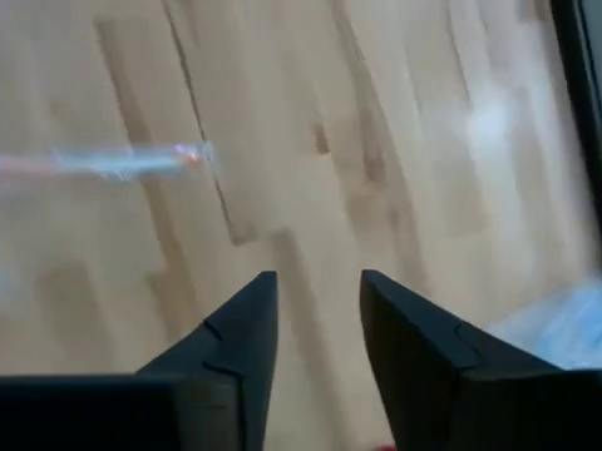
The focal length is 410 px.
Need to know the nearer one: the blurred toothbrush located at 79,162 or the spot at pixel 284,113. the blurred toothbrush located at 79,162
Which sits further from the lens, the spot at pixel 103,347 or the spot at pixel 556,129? the spot at pixel 556,129
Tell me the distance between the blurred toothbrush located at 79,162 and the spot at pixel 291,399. 0.206 meters
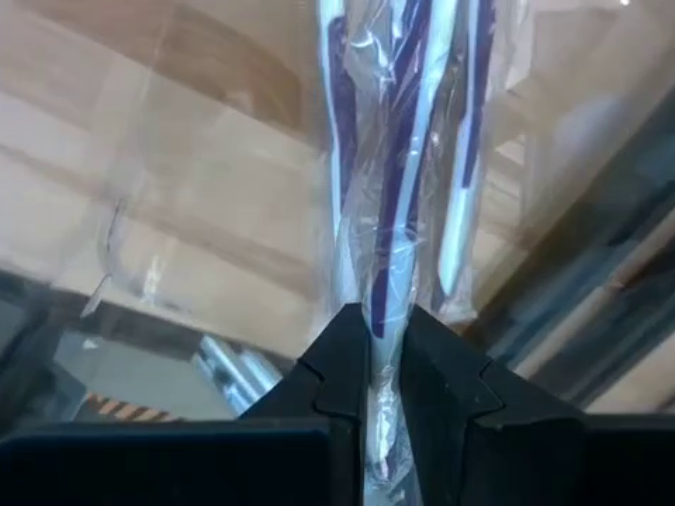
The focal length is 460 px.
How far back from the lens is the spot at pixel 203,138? 0.151 meters
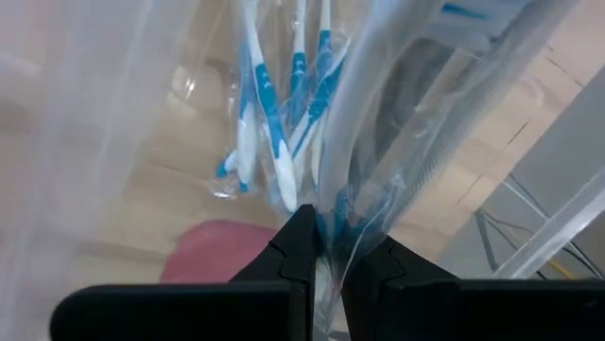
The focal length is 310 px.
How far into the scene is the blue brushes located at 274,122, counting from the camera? 0.192 meters
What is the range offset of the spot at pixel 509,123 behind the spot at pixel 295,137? 0.083 meters
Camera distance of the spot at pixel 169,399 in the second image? 0.221 meters
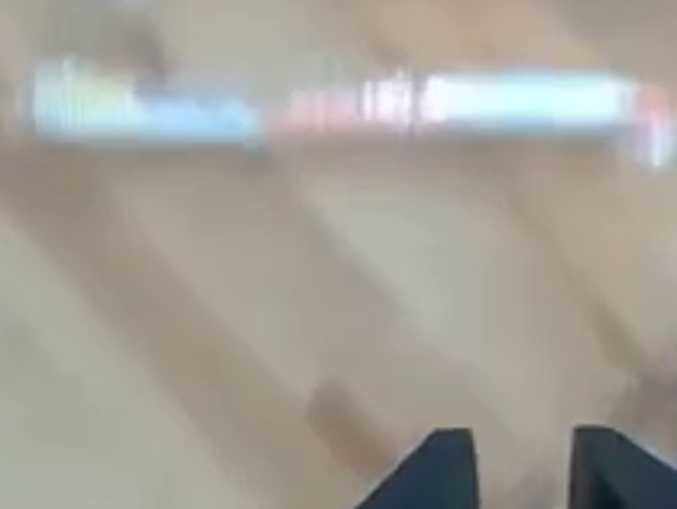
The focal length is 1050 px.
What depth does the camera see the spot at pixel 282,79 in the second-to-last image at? 0.208 meters
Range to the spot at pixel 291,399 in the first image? 0.283 meters
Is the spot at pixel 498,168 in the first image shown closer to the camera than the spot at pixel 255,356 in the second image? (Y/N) N
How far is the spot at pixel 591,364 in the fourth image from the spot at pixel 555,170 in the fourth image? 0.058 meters
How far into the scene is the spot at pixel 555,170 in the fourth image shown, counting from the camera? 0.305 meters
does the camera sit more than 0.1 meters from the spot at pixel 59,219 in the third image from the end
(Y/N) Y
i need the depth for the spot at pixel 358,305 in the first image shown 0.305 meters
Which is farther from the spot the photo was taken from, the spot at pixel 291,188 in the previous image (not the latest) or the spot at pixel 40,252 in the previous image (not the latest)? the spot at pixel 40,252 in the previous image (not the latest)
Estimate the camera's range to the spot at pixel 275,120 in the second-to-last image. 0.192 meters
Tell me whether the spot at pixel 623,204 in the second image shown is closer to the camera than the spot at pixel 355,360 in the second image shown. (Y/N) N
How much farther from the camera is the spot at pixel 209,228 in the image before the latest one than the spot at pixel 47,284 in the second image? 0.087 meters
